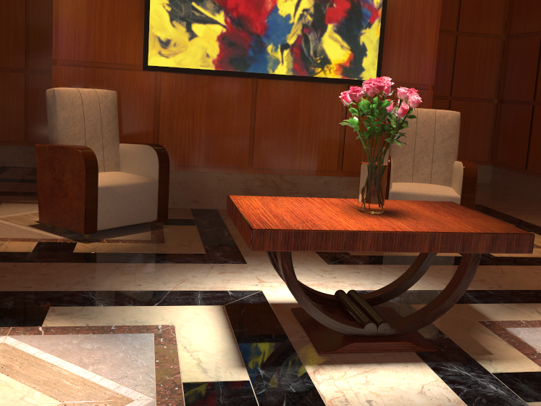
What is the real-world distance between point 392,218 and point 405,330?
0.47 meters

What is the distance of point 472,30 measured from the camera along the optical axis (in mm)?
7898

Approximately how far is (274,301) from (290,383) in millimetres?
903

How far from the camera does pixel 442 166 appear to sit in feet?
16.8

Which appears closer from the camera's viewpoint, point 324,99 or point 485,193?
point 324,99

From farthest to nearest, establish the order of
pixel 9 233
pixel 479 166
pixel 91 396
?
pixel 479 166
pixel 9 233
pixel 91 396

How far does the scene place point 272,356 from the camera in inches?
101

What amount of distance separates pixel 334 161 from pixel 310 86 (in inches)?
26.9

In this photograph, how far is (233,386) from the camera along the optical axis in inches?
90.3

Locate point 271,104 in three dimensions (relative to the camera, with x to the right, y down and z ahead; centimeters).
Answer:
(1, -83, 539)

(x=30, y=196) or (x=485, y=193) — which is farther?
(x=485, y=193)

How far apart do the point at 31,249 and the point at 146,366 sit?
1.81m

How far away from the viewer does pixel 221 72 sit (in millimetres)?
5199

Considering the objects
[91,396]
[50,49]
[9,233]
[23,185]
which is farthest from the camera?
[50,49]

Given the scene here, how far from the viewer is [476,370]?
8.37 ft

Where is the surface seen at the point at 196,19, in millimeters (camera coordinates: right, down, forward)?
(-590, -1462, 5090)

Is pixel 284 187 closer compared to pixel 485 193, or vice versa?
pixel 284 187

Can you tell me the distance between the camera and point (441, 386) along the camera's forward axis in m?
2.40

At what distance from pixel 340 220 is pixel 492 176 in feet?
20.6

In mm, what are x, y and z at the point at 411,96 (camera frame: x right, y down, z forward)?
(585, -445, 2652)

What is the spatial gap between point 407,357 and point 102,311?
1.37m

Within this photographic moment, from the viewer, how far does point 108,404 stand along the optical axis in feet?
6.96

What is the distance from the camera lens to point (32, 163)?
726cm
